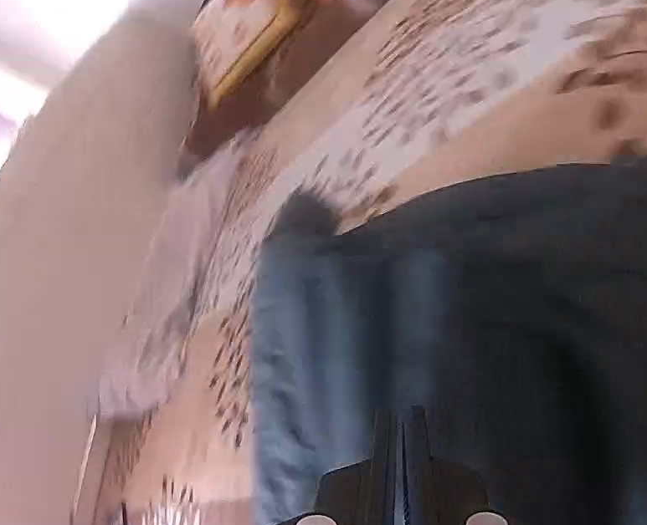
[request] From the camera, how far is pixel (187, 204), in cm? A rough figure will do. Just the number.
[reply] 122
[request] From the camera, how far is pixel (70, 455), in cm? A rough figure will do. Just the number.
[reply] 107
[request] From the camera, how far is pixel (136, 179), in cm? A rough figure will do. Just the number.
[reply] 149
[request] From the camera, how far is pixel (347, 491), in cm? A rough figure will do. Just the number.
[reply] 9
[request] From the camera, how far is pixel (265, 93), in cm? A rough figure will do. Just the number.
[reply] 118
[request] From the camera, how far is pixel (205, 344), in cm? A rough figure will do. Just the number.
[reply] 82
